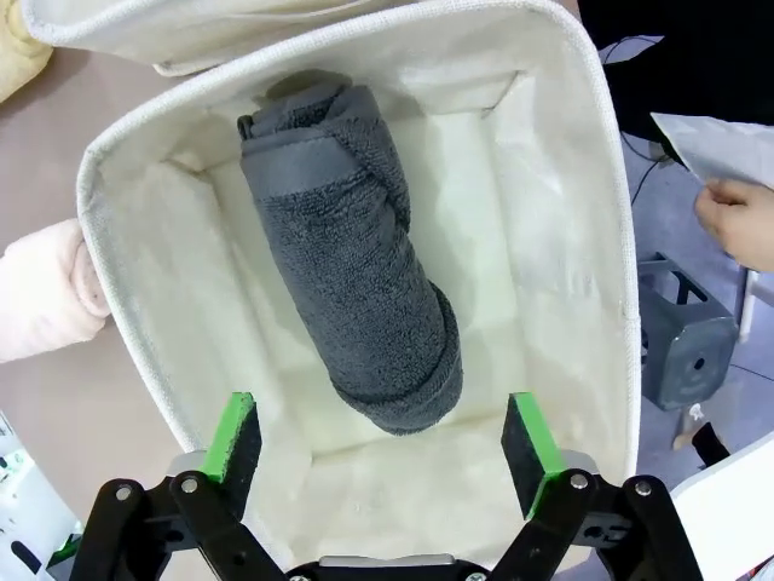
Q1. thick roll visible? True or false?
A1. True.

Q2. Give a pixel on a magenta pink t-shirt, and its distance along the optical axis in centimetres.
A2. No magenta pink t-shirt in this image.

